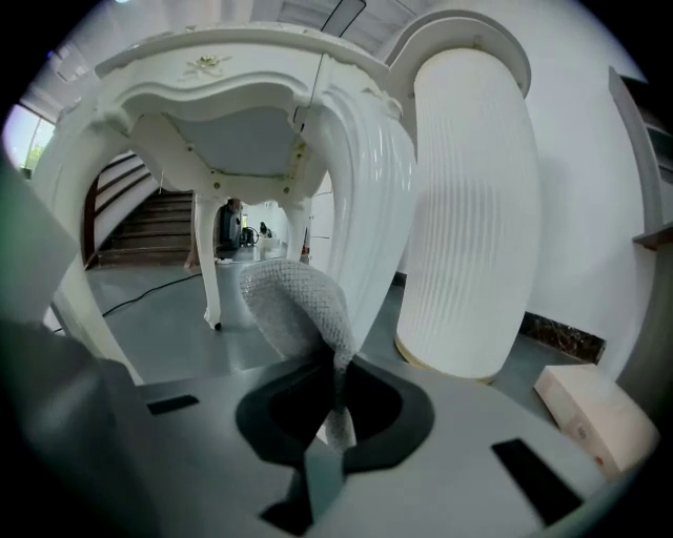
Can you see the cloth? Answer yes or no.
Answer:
Yes
